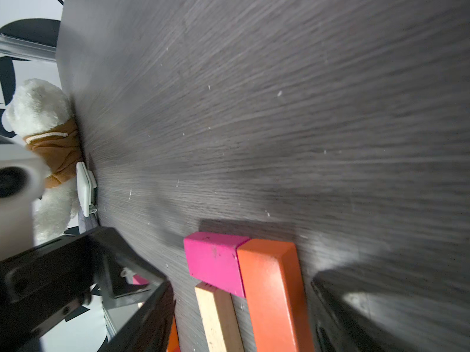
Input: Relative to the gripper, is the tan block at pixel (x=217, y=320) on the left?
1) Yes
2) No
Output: 1) Yes
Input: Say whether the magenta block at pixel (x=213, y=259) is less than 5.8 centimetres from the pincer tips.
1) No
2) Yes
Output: 2) Yes
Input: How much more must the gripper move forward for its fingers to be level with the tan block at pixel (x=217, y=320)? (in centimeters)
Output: 1.6 centimetres
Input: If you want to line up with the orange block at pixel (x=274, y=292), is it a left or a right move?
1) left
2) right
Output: 2) right
